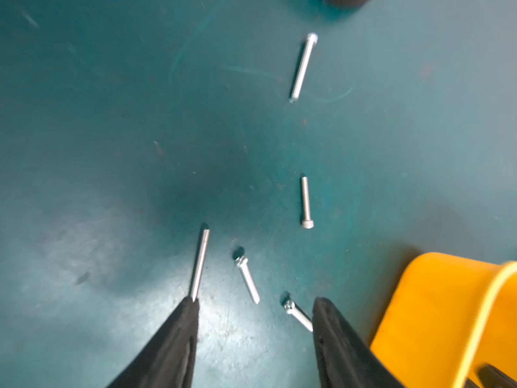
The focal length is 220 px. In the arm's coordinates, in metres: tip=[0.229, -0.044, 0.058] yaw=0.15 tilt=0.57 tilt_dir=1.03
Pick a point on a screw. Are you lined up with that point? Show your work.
Screw: at (241, 262)
Where the gripper would land: (228, 268)
Error right in the picture ~ 0.008 m
Error up in the picture ~ 0.004 m
Picture right, in the arm's axes = (cos(yaw), sin(yaw)) = (cos(0.15), sin(0.15)) = (0.989, 0.149)
Picture up, in the arm's axes = (-sin(yaw), cos(yaw)) = (-0.149, 0.989)
Move = error right * picture right + error up * picture up = 0.008 * (0.989, 0.149) + 0.004 * (-0.149, 0.989) = (0.007, 0.005) m
Target = tip + move = (0.229, -0.044) + (0.007, 0.005) = (0.236, -0.039) m
Length of the move = sqrt(0.007**2 + 0.005**2) = 0.009 m
Lined up (within 0.02 m)? 0.009 < 0.02, so yes
